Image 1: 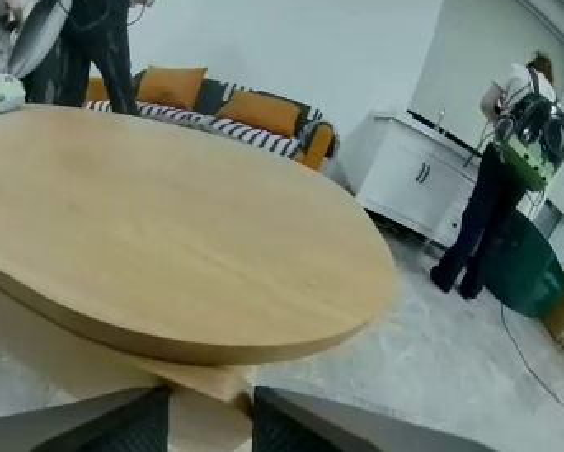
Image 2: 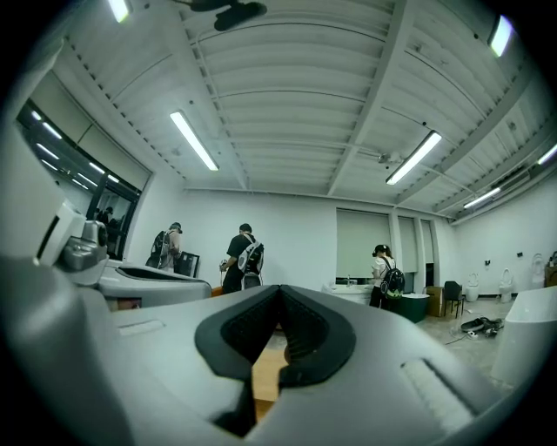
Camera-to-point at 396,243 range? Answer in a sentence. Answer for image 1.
In camera coordinates, the point at 396,243 has a depth of 1840 millimetres.

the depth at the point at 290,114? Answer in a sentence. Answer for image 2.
The camera sees the point at 290,114 at a depth of 1314 millimetres.

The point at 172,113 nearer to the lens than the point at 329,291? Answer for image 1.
no

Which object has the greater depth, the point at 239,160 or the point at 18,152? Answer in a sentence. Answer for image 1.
Comparing the point at 239,160 with the point at 18,152, the object at greater depth is the point at 239,160.

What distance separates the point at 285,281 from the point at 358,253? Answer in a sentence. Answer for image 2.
The point at 358,253 lies at a distance from the point at 285,281 of about 1650 millimetres.

